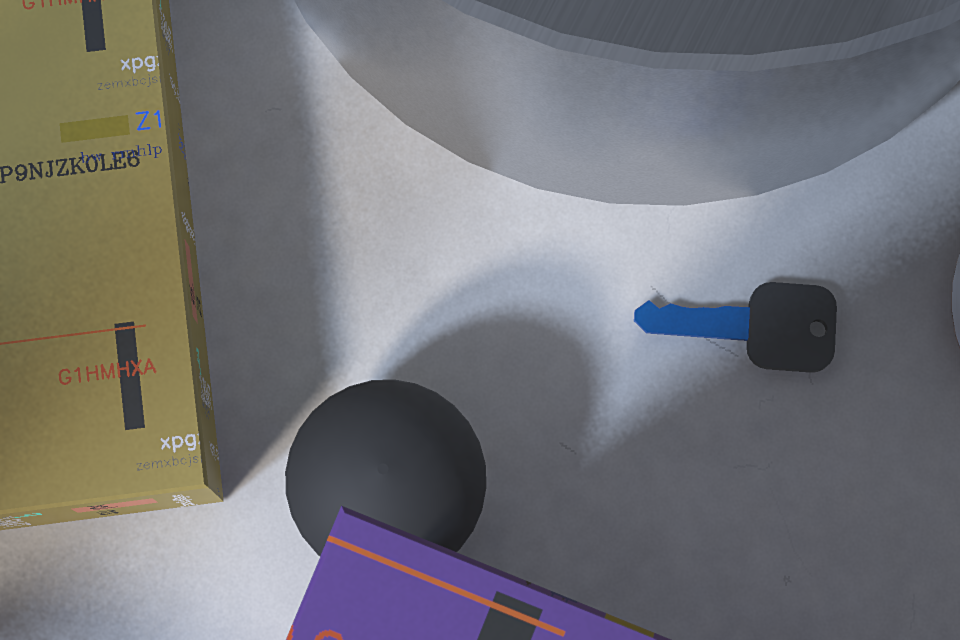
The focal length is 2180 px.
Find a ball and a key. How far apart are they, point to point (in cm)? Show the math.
Ball: at (387, 464), depth ~ 44.1 cm
Key: at (759, 325), depth ~ 48.8 cm
Difference in the image plane ~ 8.6 cm
Depth difference = 48.8 - 44.1 = 4.7 cm
Straight-line distance = sqrt(difference in the image plane**2 + depth difference**2) = sqrt(8.6**2 + 4.7**2) = 9.8 cm
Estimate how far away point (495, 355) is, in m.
0.489
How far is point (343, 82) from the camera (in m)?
0.500
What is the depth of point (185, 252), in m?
0.466
